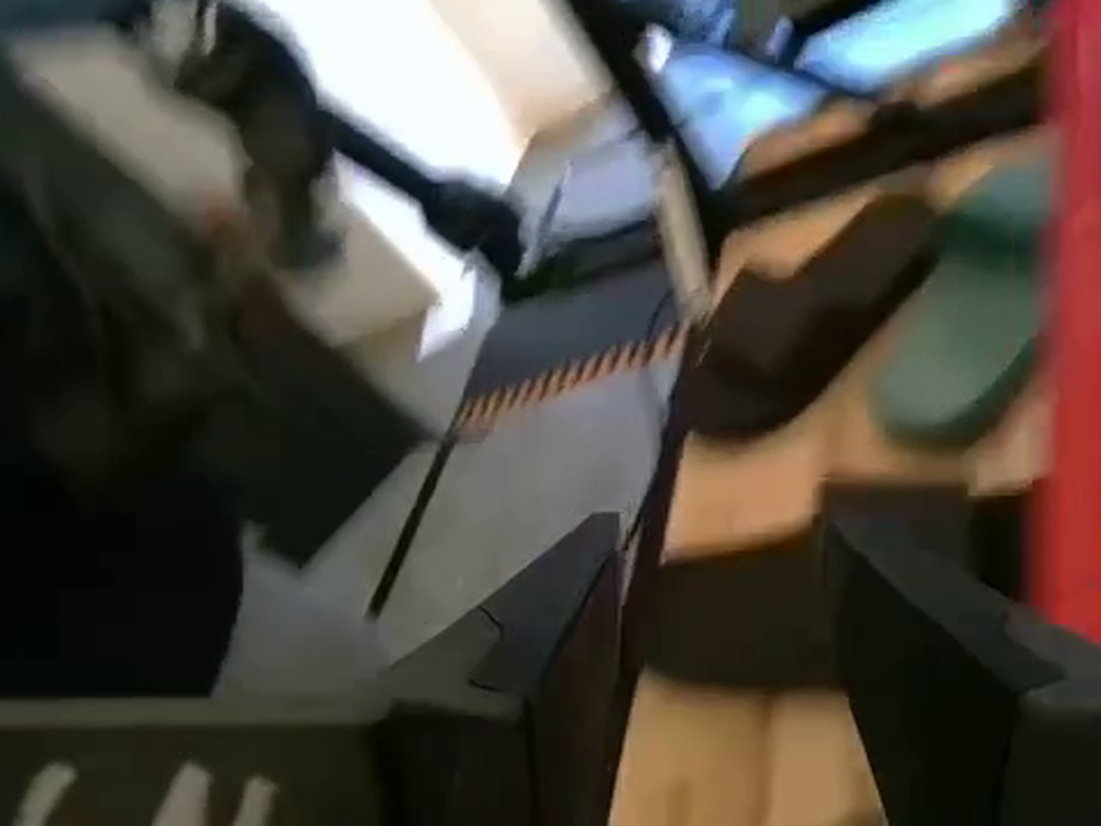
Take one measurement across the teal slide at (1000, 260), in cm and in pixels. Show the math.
Physical size ≈ 20.8 cm
Endpoints: (922, 446), (1047, 152)
Size in the image = sqrt((1047 - 922)^2 + (446 - 152)^2) = 319 px
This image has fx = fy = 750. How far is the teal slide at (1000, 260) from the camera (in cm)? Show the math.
Distance from the camera = focal length * physical size / size in the image = 750 * 20.8 / 319 = 48.9 cm
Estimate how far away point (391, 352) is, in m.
3.217
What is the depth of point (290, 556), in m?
2.332
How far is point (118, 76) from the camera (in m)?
2.475
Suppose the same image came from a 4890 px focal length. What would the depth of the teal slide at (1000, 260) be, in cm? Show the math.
Distance from the camera = focal length * physical size / size in the image = 4890 * 20.8 / 319 = 318.8 cm
